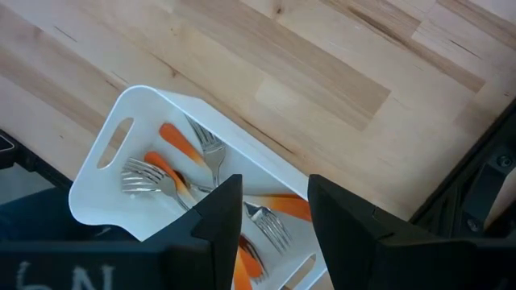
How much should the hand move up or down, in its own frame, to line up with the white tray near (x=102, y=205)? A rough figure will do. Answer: The TCP, moving up or down in the tool frame to center on the white tray near (x=102, y=205), needs to go 8 cm down.
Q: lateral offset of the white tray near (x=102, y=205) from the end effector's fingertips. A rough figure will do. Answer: 15 cm to the left to line up with the white tray near (x=102, y=205).
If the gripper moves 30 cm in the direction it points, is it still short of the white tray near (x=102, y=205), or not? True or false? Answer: false
